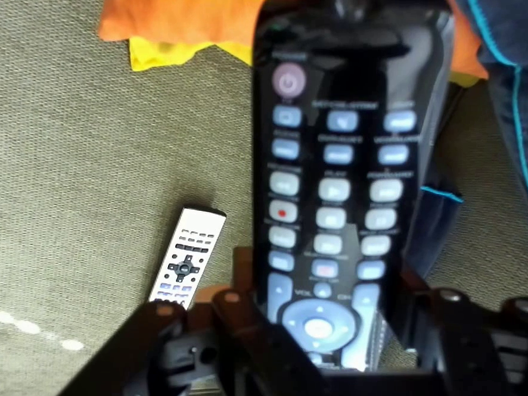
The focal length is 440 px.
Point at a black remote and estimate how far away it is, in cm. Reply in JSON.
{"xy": [338, 154], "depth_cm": 11.9}
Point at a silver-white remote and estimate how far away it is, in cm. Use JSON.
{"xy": [188, 256], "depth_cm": 49.7}
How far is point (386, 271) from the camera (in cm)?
13.9
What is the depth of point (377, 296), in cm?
14.3
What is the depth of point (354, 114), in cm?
11.3
